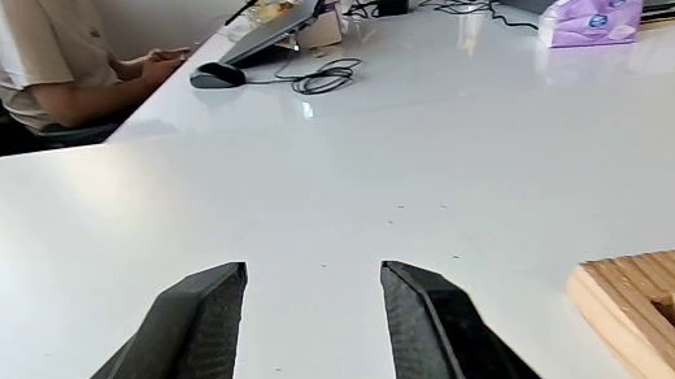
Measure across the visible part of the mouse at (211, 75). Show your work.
True span ≈ 10.7 cm
Edges: (191, 75), (244, 75)
Apparent span = 244 − 191 = 53 px
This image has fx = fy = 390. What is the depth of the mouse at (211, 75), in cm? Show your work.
Depth = focal length × true span / apparent span = 390 × 10.7 / 53 = 78.7 cm
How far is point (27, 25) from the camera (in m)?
0.910
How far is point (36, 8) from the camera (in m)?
0.925
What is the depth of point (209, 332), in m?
0.072
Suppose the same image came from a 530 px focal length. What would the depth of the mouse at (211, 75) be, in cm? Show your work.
Depth = focal length × true span / apparent span = 530 × 10.7 / 53 = 107.0 cm
